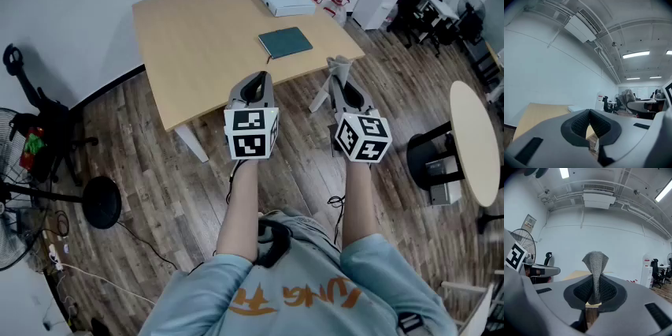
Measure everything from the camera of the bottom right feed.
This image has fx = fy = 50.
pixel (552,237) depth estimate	1.7 m.
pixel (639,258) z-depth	1.2 m.
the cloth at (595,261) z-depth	0.1 m.
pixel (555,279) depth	1.4 m.
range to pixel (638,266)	1.2 m.
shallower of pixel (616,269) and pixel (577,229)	Pixel (616,269).
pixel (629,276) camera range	1.2 m.
